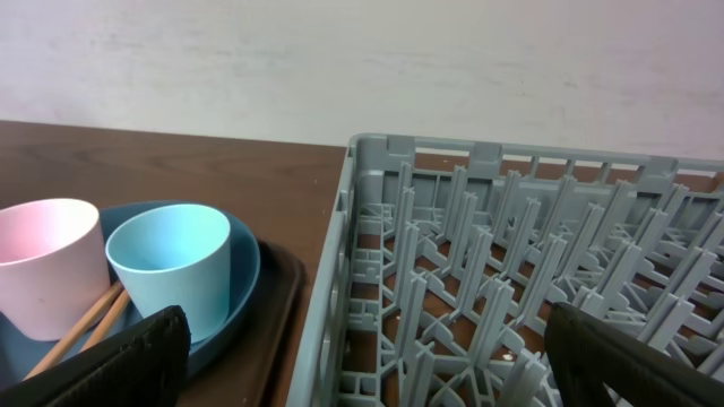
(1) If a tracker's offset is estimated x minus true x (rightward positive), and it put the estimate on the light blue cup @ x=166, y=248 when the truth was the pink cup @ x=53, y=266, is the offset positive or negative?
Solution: positive
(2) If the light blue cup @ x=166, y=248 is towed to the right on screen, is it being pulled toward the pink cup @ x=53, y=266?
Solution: no
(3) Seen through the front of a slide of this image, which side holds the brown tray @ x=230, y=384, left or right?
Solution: left
